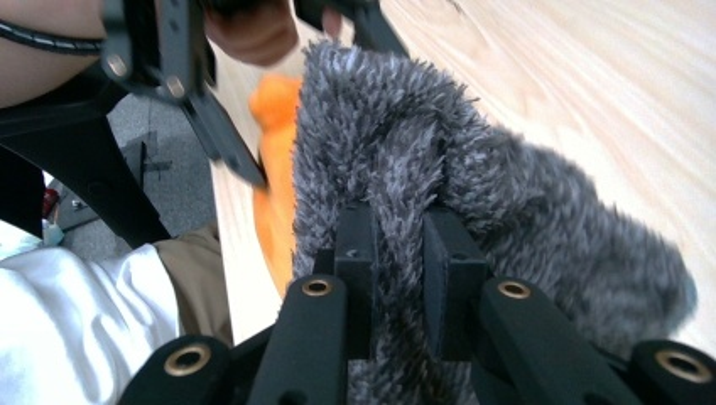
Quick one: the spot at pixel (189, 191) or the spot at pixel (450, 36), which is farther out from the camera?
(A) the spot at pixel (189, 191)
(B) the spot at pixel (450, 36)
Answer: A
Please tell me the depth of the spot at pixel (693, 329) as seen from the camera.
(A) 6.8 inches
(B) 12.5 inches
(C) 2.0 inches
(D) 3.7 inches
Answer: A
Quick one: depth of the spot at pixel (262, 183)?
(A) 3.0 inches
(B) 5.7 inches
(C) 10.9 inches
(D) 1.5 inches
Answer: B
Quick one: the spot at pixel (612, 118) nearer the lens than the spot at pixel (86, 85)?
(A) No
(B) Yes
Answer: B
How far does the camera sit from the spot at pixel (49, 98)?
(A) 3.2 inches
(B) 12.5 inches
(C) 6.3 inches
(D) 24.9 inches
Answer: B
